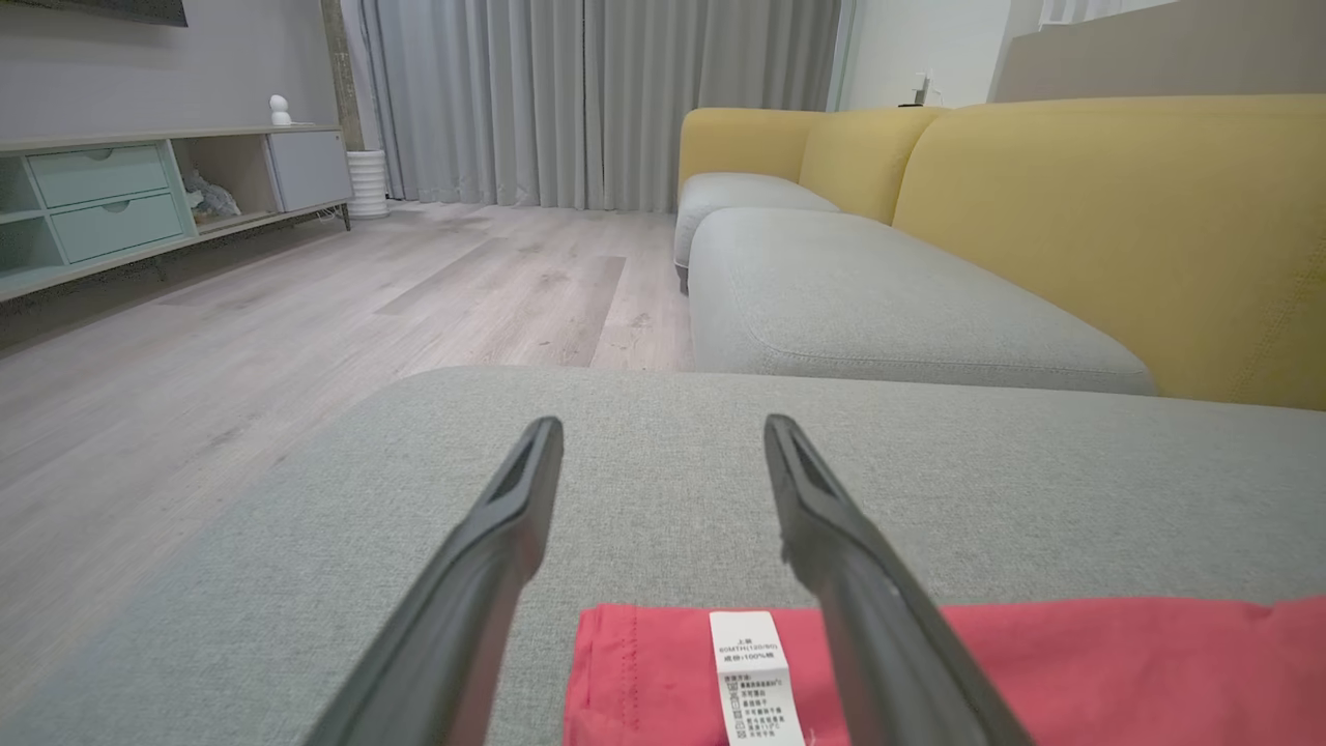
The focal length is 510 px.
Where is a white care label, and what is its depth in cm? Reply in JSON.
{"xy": [761, 721], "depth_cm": 17.2}
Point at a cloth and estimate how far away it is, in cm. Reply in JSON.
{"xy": [1134, 671], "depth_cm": 18.5}
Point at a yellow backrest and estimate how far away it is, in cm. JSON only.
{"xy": [1130, 203], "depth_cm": 73.2}
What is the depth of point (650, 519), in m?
0.275
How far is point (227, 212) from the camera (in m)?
2.006
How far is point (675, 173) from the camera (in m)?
3.536
